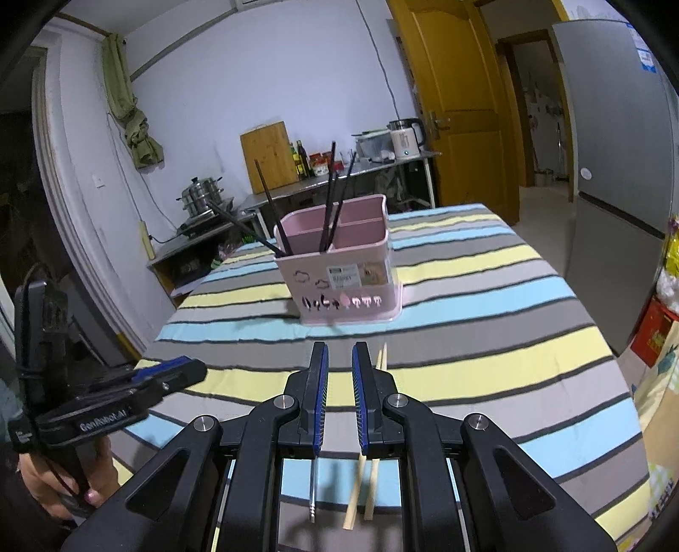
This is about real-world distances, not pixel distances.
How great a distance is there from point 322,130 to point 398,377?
1711 millimetres

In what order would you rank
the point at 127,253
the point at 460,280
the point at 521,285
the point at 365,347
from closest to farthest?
the point at 365,347
the point at 521,285
the point at 460,280
the point at 127,253

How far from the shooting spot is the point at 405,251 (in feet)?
1.504

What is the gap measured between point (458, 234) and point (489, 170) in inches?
61.43

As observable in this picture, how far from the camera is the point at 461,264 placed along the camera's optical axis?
378 millimetres

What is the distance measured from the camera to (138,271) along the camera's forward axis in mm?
1139

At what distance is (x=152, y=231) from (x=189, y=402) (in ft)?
4.998

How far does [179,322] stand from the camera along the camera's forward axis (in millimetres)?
471

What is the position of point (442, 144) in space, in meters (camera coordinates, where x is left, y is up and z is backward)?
(-0.660, 0.886, -1.381)

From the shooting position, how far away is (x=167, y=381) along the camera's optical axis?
142mm

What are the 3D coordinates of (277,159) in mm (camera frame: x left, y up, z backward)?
(387, 809, -1510)

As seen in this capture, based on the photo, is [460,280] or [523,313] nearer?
[523,313]

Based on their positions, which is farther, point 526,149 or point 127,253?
point 526,149

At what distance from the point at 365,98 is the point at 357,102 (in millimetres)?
67

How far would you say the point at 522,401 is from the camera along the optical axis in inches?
7.02

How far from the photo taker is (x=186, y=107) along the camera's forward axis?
4.069ft

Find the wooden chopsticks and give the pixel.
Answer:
[355, 494]

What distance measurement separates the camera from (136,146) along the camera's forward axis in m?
1.160
